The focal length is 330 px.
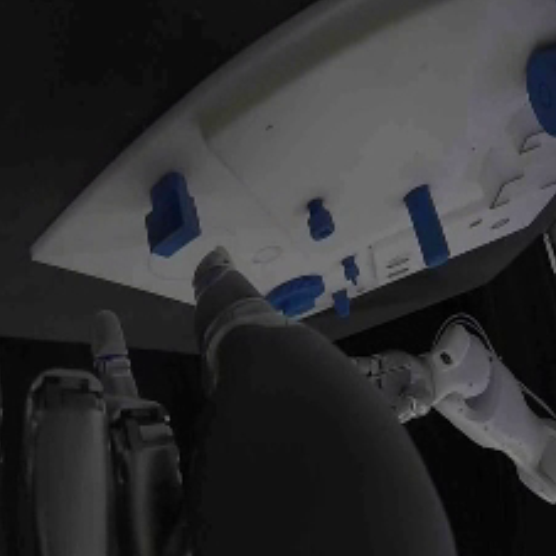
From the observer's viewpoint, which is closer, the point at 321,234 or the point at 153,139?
the point at 153,139

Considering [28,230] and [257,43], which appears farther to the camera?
[28,230]

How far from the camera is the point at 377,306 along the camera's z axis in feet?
1.997

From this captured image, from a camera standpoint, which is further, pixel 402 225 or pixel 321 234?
pixel 402 225

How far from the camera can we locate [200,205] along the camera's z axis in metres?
0.174

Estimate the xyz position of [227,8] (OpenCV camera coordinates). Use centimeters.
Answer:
(-1.2, -7.3, 10.0)

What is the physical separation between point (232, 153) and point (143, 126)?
0.038 m

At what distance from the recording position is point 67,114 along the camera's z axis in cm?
10.4

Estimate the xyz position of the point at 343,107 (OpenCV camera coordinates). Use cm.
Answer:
(2.7, -5.3, 12.6)

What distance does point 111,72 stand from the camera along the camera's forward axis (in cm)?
10.1

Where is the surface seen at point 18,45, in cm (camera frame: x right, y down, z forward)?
(-7.4, -6.4, 7.5)

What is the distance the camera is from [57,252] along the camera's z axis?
0.155 m

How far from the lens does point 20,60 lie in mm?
79

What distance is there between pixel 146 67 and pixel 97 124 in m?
0.028

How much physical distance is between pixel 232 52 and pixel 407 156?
0.324 feet

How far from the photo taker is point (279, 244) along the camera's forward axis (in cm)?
24.9

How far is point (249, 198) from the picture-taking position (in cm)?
18.4

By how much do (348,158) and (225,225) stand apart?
80mm

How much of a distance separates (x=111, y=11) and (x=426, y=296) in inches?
27.06

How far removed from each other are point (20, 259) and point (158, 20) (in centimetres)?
13.8

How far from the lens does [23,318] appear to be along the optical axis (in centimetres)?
20.6

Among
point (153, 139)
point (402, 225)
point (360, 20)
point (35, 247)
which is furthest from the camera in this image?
point (402, 225)

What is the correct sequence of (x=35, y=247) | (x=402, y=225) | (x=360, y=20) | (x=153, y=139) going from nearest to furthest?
(x=360, y=20)
(x=153, y=139)
(x=35, y=247)
(x=402, y=225)
